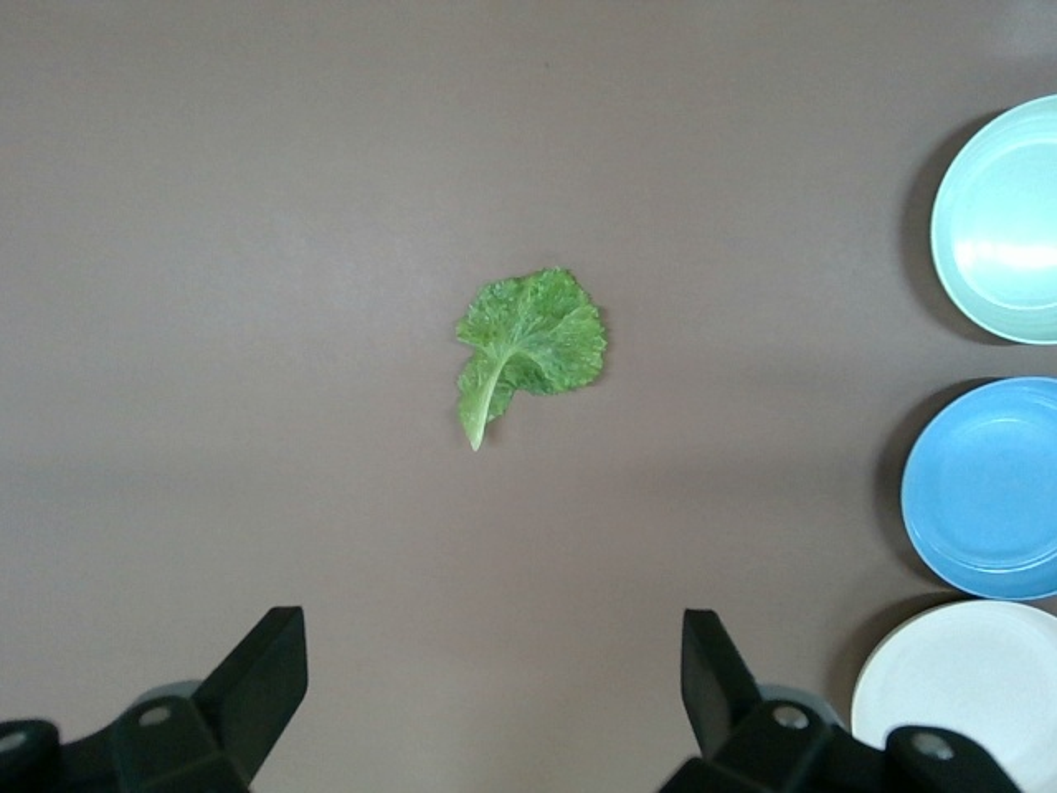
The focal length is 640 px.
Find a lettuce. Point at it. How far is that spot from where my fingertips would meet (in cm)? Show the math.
Where the fingertips would meet: pixel (493, 645), depth ~ 16.4 cm
Lettuce: pixel (529, 344), depth ~ 56.3 cm
Forward = object depth - fingertip depth = 56.3 - 16.4 = 39.9 cm
Right of the fingertips ~ 0.6 cm
Down from the fingertips ~ -11.4 cm
Straight-line distance = sqrt(forward**2 + right**2 + down**2) = sqrt(39.9**2 + 0.6**2 + (-11.4)**2) = 41.5 cm
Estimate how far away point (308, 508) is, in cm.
61.4
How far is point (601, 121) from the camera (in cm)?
55.4
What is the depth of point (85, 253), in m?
0.597
